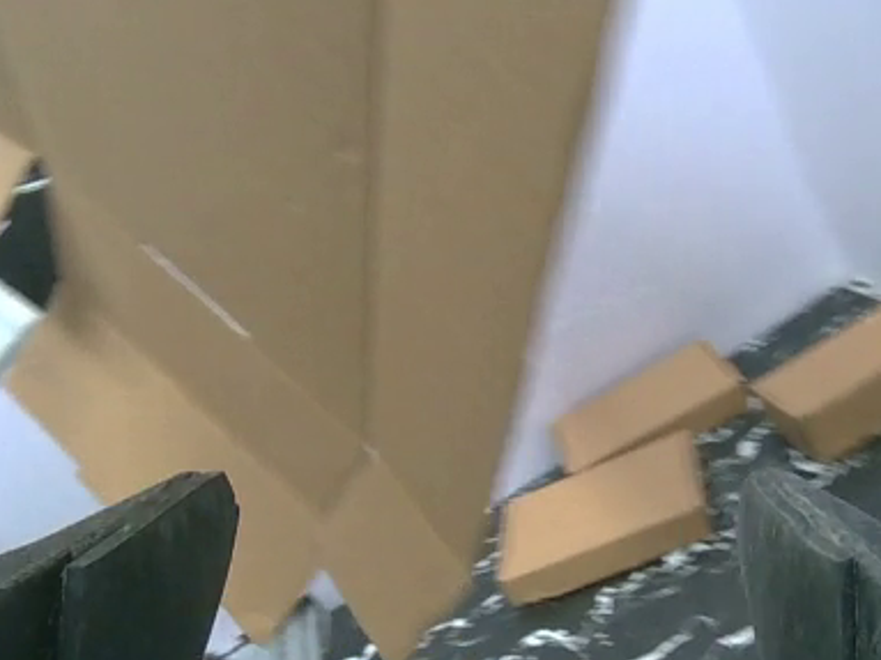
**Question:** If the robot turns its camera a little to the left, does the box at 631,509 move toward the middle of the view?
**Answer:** no

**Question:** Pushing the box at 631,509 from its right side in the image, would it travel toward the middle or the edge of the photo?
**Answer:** the middle

